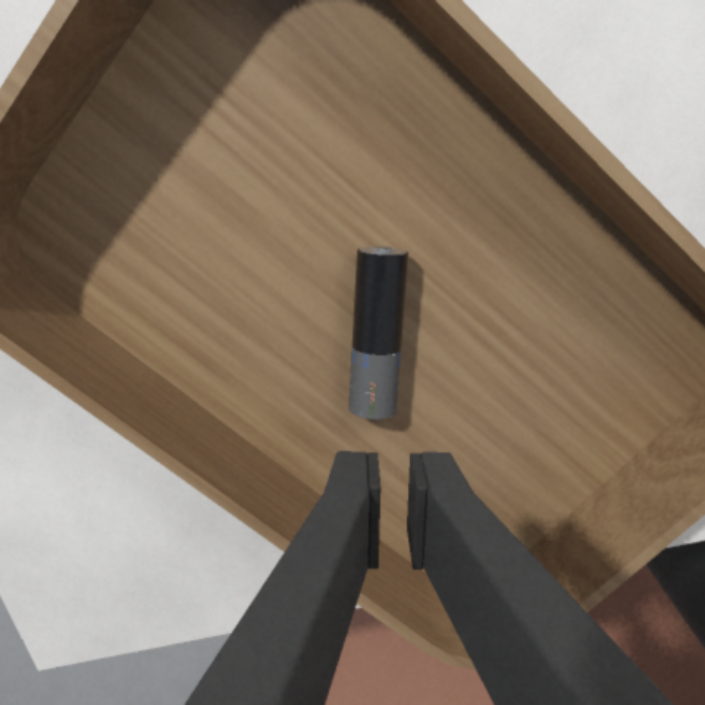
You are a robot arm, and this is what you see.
Is the bin at (x=229, y=275) on the gripper's line, within 4cm? Yes or no? no
Exercise: find the lateral displacement from the fingertips to the spot at (x=138, y=159). left by 9.5cm
How far forward along the tool axis does the battery at (x=378, y=331) sit relative to the gripper's fingertips? 11.6cm
How far the fingers are from the spot at (x=388, y=254)? 12.2cm
Which way in the onboard image, up or down, gets the tool pointing at the spot at (x=138, y=159)? up
Teleop check: in the wrist view, should I jog up or down to line up with the battery at (x=378, y=331), and how far? up by 0.4cm
Relative to where the hand is now, is the spot at (x=616, y=483) left or right? right
Find the depth of the bin at (x=229, y=275). 26.2cm
